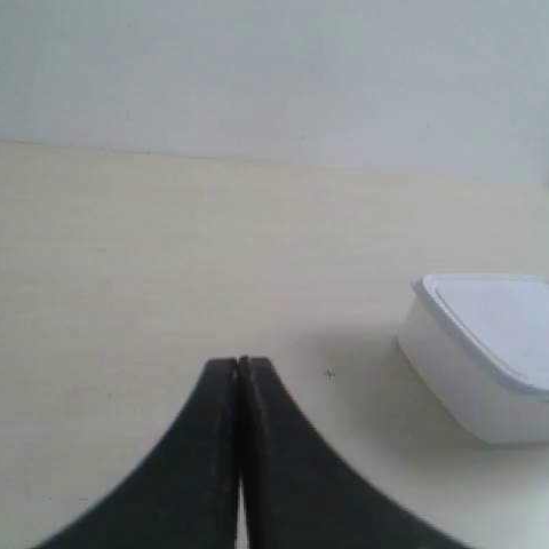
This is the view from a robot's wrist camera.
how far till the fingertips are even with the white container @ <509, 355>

25.3 centimetres

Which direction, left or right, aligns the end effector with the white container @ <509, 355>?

right

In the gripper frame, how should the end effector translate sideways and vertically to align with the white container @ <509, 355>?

19.6 centimetres to the right, 14.2 centimetres down

